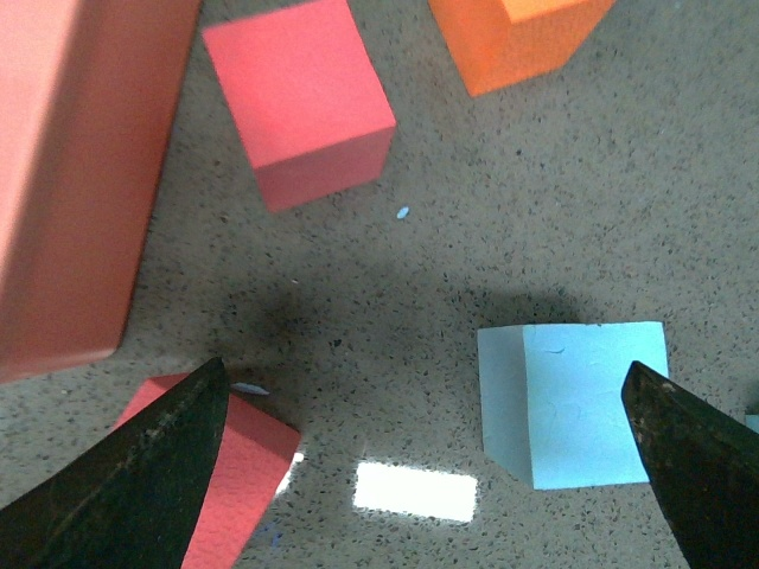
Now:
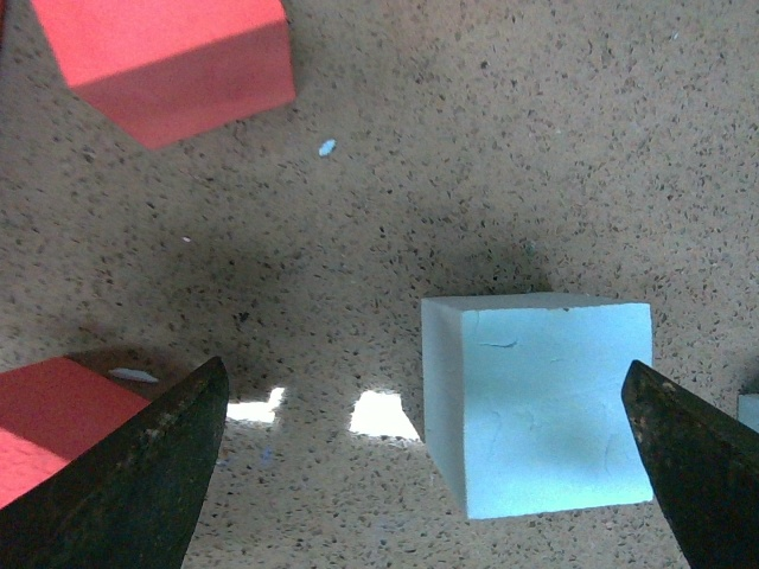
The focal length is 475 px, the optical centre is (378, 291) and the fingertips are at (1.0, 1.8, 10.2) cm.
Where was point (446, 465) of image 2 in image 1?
[509, 455]
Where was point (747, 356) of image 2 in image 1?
[748, 381]
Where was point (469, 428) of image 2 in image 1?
[532, 415]
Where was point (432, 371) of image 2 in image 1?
[491, 383]
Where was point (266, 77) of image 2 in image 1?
[366, 162]
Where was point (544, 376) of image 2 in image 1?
[586, 376]
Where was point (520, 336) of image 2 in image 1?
[566, 344]
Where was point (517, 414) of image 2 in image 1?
[568, 405]
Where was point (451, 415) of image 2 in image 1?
[513, 412]
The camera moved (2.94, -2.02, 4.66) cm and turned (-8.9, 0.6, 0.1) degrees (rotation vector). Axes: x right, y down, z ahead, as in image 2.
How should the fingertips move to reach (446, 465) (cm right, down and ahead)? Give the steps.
Match in image 1: (509, 455)
Lens distortion: small
With the camera's turn undone = (509, 455) rotated by (8.9, -0.6, -0.1) degrees = (499, 375)
Shift in y = 375 - 465 = -90 px
Pixels from centre = 375 - 291 = 84 px
Depth = (focal length * move down - pixels from centre * move ahead) / shift = (475 * (-2.02) - 84 * 4.66) / (-90) = (-959.5 - 391.44) / (-90) = -1350.94 / (-90) = 15.0 cm
Right of the camera = (x - centre x) * depth / focal length = (446 - 378) * 15.0 / 475 = 2.1 cm
Down from the camera = (y - centre y) * depth / focal length = (465 - 291) * 15.0 / 475 = 5.5 cm
From the fingertips = (right, down, depth) - fingertips = (2.1, 5.5, 15.0) - (1.0, 1.8, 10.2) = (1.1, 3.7, 4.8) cm
If I closed now, would that point be between the fingertips? no
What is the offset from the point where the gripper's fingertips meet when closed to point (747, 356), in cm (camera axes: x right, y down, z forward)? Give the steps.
Match in image 1: (748, 381)
Lens distortion: small
With the camera's turn undone = (748, 381) rotated by (8.9, -0.6, -0.1) degrees = (734, 305)
Shift in y = 305 - 356 = -51 px
Pixels from centre = 305 - 291 = 14 px
Depth = (focal length * move down - pixels from centre * move ahead) / shift = (475 * (-2.02) - 14 * 4.66) / (-51) = (-959.5 - 65.24) / (-51) = -1024.74 / (-51) = 20.1 cm
Right of the camera ≈ 15.8 cm
Down from the camera ≈ 2.8 cm
From the fingertips = (right, down, depth) - fingertips = (15.8, 2.8, 20.1) - (1.0, 1.8, 10.2) = (14.8, 1.0, 9.9) cm
If I closed now, would that point be between the fingertips? no
